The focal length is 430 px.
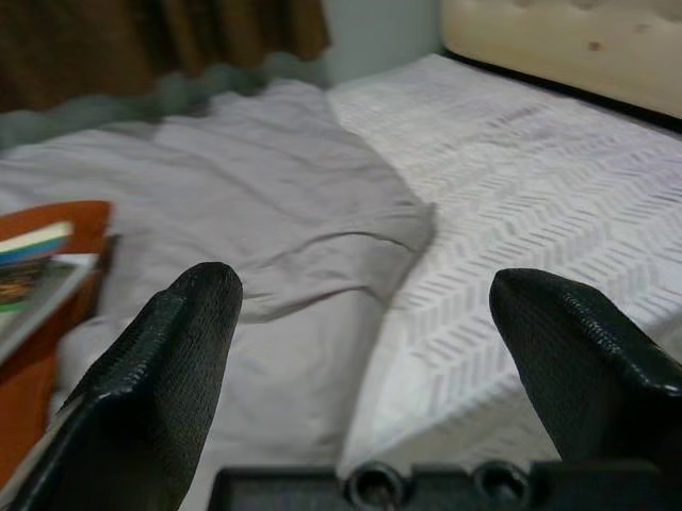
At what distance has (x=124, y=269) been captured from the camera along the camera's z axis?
60.6cm

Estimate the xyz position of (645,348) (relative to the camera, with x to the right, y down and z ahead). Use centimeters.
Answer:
(4.5, 1.4, 6.4)

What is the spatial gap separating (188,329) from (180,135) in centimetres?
96.7

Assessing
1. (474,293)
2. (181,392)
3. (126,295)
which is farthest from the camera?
(126,295)

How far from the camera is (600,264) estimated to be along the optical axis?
0.512 metres

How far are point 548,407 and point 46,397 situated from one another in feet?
1.389

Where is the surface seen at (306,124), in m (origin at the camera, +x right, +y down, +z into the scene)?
(-0.075, -0.271, 0.898)

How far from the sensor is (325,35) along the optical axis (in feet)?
3.334

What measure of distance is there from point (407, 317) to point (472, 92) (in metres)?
0.670

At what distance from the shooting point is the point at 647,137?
70.5 centimetres

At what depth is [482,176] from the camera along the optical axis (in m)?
0.691

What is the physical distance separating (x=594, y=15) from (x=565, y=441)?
917 mm

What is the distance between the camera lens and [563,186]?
63.5cm

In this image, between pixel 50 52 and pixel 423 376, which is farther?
pixel 50 52

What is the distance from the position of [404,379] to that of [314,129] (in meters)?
0.595

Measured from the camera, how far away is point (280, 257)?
52.3cm

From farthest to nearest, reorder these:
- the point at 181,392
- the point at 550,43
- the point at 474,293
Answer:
the point at 550,43 > the point at 474,293 > the point at 181,392

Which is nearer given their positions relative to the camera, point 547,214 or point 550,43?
point 547,214

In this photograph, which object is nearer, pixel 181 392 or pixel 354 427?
pixel 181 392

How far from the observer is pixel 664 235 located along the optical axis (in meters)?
0.532

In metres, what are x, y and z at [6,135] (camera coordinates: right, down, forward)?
(-0.766, -0.271, 0.982)

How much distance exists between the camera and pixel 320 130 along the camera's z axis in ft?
2.855

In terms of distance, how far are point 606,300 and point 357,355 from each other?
1.163ft
